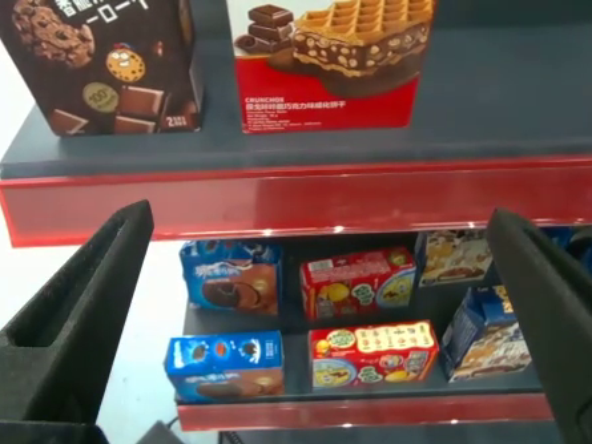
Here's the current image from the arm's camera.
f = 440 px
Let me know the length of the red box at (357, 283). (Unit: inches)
about 6.0 in

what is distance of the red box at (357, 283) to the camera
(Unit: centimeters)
about 57.6 cm

